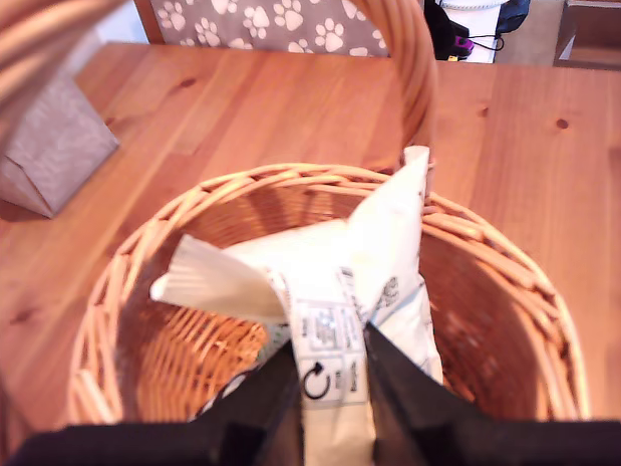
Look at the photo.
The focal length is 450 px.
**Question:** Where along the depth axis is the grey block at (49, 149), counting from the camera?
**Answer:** 38.6 centimeters

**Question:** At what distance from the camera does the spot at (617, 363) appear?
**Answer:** 26.3 centimeters

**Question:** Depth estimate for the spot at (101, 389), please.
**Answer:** 18.7 centimeters

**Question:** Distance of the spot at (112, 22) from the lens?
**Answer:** 57.2 centimeters

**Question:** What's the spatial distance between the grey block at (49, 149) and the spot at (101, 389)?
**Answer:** 27.3 centimeters

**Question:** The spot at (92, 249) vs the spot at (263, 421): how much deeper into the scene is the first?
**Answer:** 30.8 centimeters

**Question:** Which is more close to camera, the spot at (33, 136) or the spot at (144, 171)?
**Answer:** the spot at (33, 136)

